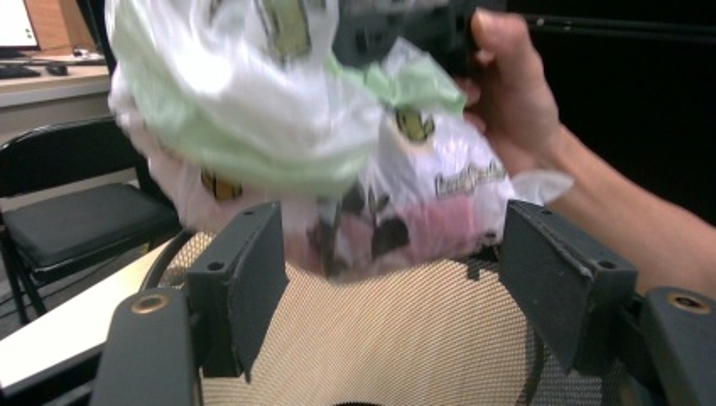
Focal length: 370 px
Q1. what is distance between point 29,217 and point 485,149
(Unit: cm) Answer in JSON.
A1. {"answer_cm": 140}

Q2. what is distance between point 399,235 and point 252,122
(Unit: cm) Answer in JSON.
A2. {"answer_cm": 8}

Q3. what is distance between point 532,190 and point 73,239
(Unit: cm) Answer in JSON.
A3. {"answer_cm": 123}

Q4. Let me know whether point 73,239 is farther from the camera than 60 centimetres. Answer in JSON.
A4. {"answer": true}

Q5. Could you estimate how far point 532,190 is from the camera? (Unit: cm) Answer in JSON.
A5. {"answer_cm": 18}

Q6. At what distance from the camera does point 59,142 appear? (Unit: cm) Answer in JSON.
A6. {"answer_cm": 85}

